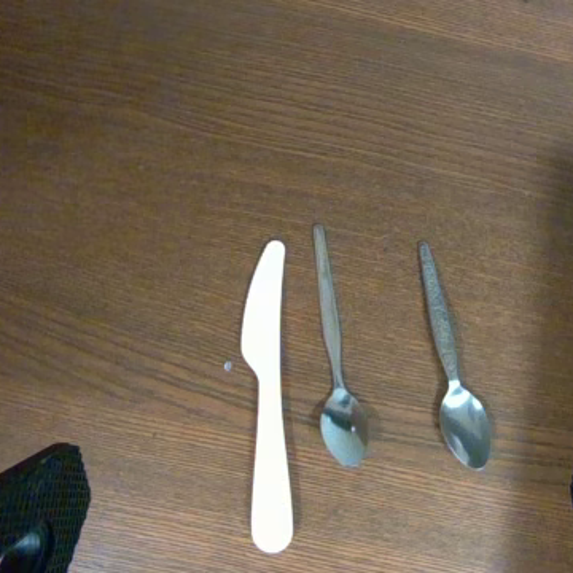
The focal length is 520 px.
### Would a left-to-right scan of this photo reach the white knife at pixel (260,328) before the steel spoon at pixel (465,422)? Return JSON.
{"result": "yes"}

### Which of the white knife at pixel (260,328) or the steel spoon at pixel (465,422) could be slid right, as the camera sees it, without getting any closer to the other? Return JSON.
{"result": "the steel spoon"}

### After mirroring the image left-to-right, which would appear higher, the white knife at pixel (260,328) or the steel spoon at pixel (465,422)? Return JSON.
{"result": "the white knife"}

